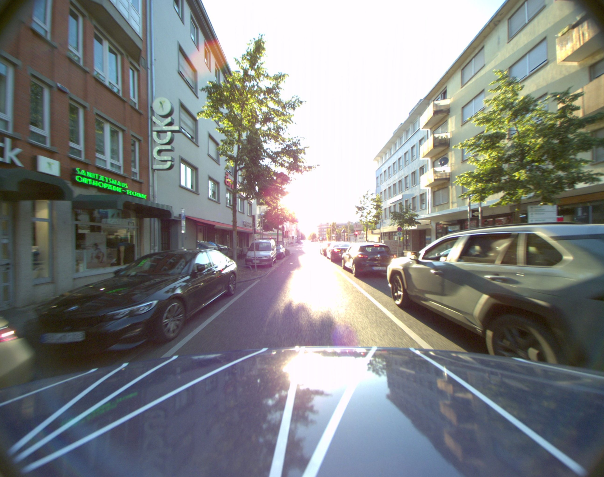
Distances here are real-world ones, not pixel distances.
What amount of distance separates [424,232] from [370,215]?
7.43 m

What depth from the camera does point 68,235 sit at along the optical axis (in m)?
6.02

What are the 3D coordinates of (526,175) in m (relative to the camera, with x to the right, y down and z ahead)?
(8.00, -2.34, 7.61)

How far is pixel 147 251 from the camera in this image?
902 cm

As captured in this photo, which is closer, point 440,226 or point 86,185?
point 86,185

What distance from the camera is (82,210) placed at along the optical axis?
600cm

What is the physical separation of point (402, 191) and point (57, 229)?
103 feet

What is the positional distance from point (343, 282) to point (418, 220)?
17.5 metres

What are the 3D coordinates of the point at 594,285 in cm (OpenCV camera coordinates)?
(225, 34, 164)

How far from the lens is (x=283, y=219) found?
2458 centimetres

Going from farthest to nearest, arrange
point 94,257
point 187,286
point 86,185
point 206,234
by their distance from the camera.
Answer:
1. point 206,234
2. point 94,257
3. point 86,185
4. point 187,286

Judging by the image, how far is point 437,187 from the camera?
68.9 feet

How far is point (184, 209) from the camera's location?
11.9 meters

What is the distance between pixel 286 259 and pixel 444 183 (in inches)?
649

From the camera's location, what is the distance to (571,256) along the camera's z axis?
1854mm

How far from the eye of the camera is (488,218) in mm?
15099

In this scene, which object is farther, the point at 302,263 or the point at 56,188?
the point at 302,263

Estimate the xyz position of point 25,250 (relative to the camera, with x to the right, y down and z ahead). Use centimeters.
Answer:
(-665, 24, 508)

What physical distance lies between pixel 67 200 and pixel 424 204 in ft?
89.3

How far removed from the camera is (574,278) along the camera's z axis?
5.78ft

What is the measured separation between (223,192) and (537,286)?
1848 centimetres

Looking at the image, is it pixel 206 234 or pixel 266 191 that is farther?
pixel 206 234

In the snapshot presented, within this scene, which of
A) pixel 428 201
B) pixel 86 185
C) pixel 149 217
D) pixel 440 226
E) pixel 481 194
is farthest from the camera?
pixel 428 201
